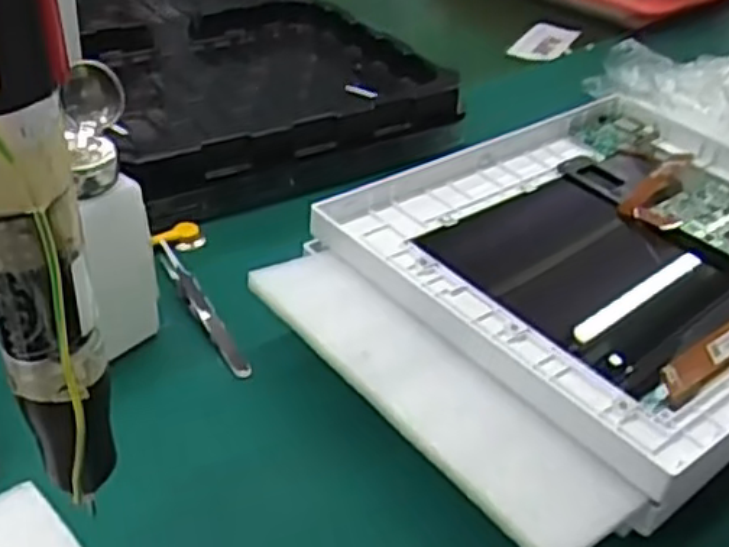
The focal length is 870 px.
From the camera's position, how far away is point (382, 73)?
0.756 metres

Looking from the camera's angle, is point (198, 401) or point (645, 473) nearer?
point (645, 473)

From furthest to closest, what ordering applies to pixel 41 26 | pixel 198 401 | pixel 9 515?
pixel 198 401 → pixel 9 515 → pixel 41 26

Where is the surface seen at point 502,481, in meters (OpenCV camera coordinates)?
(0.061, 0.091, 0.384)

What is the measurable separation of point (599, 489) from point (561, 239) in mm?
936

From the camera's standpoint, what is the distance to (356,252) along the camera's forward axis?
0.496 m

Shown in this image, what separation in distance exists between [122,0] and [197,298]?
0.473 m

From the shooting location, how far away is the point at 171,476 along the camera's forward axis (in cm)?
40.8

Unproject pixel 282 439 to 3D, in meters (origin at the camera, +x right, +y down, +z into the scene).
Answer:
(-0.041, 0.082, 0.429)

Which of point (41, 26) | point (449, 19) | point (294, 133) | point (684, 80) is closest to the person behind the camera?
point (41, 26)

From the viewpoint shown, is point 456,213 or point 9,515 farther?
point 456,213

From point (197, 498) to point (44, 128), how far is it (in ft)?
0.734

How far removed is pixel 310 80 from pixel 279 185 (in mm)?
146

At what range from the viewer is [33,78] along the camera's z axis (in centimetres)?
22.1

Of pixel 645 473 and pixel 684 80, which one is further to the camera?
pixel 684 80

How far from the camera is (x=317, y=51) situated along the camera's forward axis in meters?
0.786

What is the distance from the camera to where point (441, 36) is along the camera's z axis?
3.682 feet

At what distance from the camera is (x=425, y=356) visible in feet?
1.445

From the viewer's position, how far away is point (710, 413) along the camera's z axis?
423 millimetres

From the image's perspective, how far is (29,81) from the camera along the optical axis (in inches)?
8.64

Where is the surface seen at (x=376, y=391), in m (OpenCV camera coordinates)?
(0.006, 0.057, 0.420)

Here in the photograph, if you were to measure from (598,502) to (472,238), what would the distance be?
95.8 centimetres

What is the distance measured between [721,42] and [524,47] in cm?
28.2
